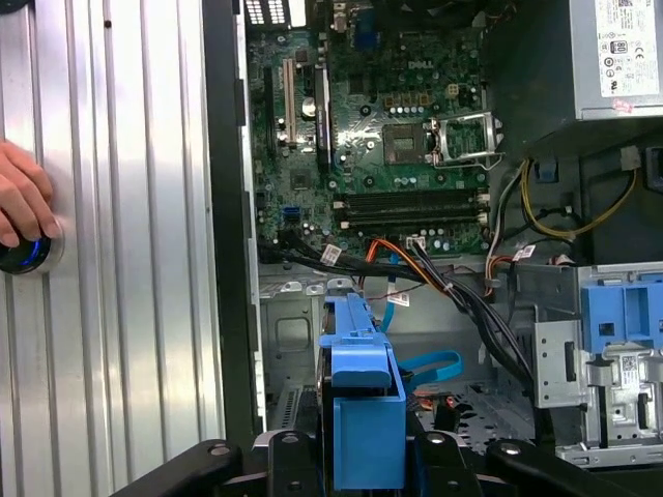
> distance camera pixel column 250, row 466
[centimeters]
about 10.9 cm
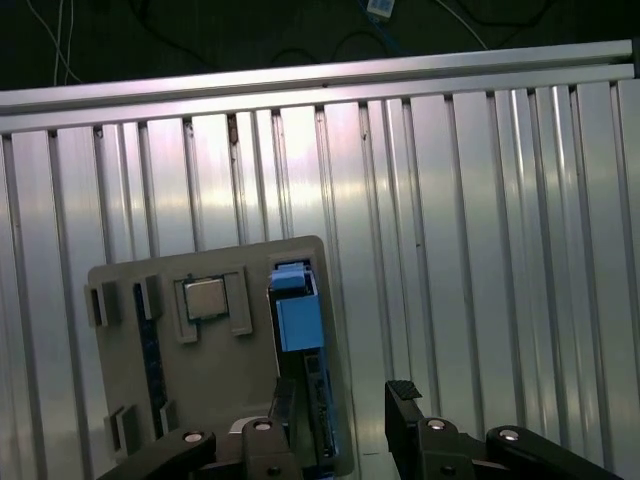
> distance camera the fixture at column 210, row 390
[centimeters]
about 34.8 cm
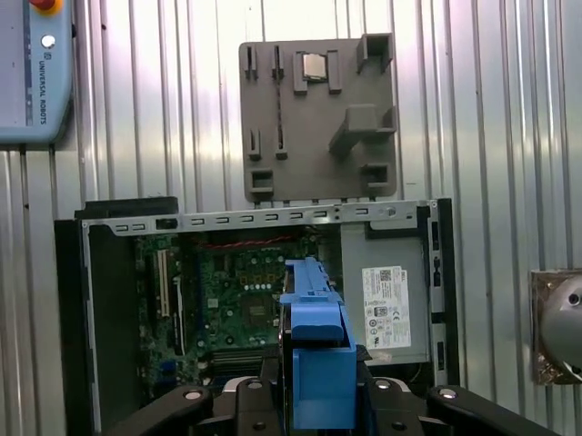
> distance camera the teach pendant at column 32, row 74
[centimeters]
about 45.6 cm
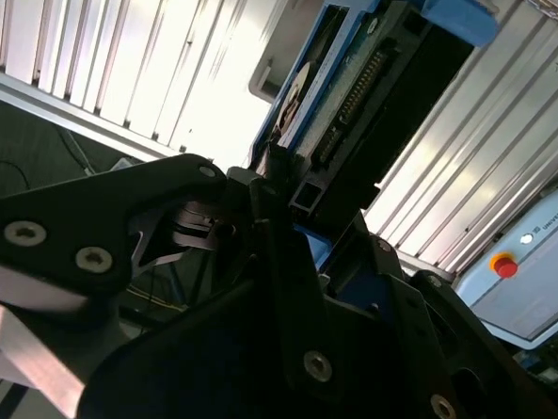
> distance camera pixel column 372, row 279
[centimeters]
about 11.0 cm
